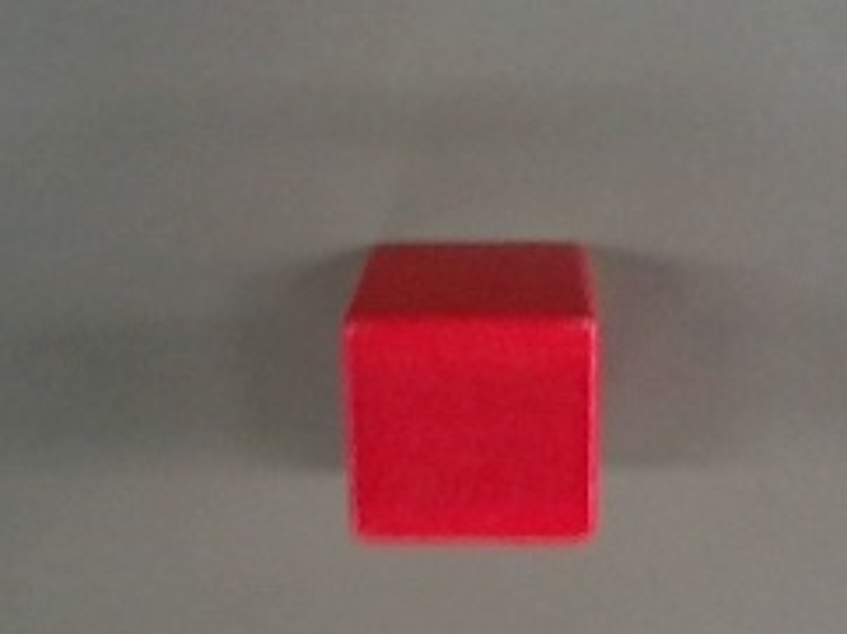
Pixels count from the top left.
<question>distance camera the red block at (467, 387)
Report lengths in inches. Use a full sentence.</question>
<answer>From the lens, the red block at (467, 387) is about 10 inches away.</answer>
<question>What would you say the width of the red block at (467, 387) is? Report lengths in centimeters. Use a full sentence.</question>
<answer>The width of the red block at (467, 387) is 5 centimeters.</answer>
